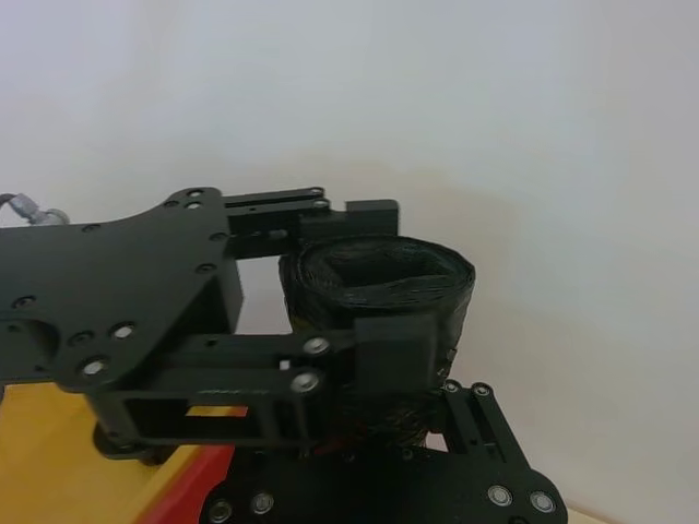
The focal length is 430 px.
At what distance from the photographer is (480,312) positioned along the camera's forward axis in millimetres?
233

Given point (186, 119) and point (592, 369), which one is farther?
point (186, 119)

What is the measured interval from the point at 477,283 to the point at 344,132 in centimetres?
10.5

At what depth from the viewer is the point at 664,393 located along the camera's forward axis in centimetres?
20.4

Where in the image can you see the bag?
[377, 286]

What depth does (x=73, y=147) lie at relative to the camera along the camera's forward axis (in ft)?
1.09

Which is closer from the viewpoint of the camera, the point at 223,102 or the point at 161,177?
the point at 223,102

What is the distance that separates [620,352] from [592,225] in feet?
0.22

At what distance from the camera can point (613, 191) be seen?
0.578 feet

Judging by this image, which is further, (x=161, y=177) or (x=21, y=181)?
(x=21, y=181)

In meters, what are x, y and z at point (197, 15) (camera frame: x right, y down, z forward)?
(-0.082, -0.131, 0.226)

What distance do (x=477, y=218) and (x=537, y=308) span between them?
55 mm

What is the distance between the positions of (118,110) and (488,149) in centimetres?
24.6

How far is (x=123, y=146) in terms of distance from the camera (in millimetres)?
304

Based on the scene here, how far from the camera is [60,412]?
385 mm

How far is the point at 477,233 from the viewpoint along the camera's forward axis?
212 mm

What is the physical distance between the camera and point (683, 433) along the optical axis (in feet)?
0.69

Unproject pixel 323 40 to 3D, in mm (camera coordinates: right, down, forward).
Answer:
(-13, -105, 202)
